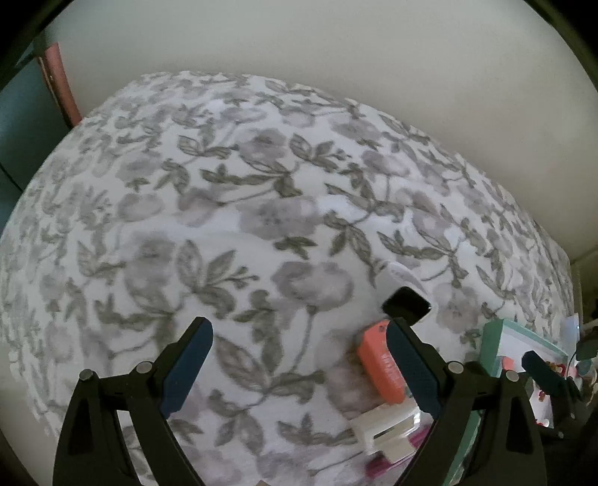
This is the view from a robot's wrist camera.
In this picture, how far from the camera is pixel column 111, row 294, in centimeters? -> 16.9 centimeters
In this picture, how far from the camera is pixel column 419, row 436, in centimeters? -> 14.0 centimeters
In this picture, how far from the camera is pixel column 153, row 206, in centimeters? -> 21.0 centimeters
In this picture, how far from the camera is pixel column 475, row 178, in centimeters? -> 28.7 centimeters
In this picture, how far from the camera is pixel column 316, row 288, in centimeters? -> 19.5 centimeters
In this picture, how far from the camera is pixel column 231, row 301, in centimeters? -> 18.3 centimeters
